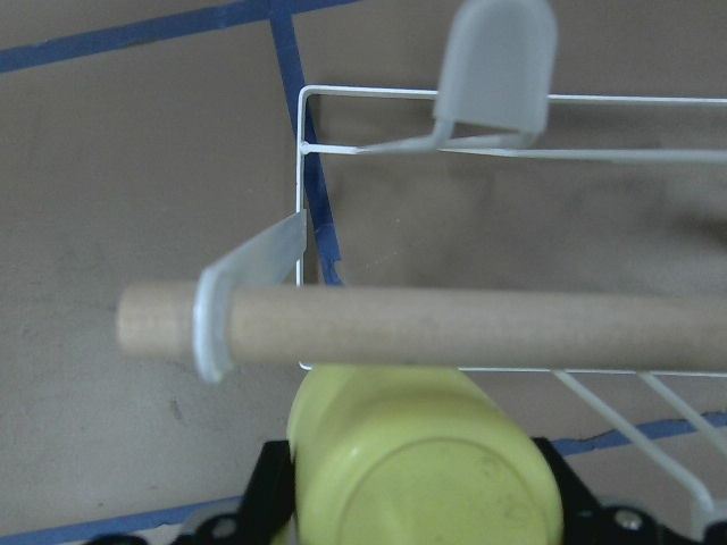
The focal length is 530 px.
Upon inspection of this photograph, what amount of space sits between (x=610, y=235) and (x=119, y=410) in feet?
0.86

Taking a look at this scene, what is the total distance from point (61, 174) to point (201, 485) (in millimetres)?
172

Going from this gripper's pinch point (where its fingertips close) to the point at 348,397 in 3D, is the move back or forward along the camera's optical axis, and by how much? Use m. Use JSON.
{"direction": "back", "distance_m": 0.028}

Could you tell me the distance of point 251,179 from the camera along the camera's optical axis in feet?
0.83

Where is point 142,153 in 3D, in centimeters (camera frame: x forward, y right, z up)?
(25.0, -10.6, 5.6)

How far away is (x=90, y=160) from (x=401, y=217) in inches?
5.93

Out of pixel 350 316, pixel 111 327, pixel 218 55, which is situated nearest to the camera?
pixel 350 316

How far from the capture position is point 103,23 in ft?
0.79

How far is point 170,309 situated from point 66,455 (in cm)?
24.6

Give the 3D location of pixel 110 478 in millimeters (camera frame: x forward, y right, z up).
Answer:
(278, -135, -109)

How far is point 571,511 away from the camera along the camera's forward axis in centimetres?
11.5

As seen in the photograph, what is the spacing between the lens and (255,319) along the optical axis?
0.275 feet

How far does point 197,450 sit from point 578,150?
0.24 meters

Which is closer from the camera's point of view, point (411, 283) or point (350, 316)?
point (350, 316)

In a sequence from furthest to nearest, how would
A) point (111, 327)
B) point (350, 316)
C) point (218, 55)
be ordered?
point (111, 327)
point (218, 55)
point (350, 316)

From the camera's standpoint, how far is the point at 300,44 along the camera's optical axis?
0.24 m

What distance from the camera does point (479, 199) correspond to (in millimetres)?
255

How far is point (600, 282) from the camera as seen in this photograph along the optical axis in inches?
10.32

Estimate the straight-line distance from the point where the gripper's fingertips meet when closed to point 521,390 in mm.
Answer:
131

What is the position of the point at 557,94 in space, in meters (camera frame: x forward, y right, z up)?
(0.246, 0.089, 0.083)

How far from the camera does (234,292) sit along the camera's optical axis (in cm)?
8.6

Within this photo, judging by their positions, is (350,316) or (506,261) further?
(506,261)

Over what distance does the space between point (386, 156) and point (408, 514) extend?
178 millimetres

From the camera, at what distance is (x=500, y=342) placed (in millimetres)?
85

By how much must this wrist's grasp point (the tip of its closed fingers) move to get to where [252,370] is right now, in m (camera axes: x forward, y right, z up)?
(0.109, -0.069, 0.008)

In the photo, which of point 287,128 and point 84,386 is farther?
point 84,386

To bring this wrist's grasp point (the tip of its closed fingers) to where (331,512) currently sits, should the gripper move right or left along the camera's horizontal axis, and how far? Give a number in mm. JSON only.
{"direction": "left", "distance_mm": 19}
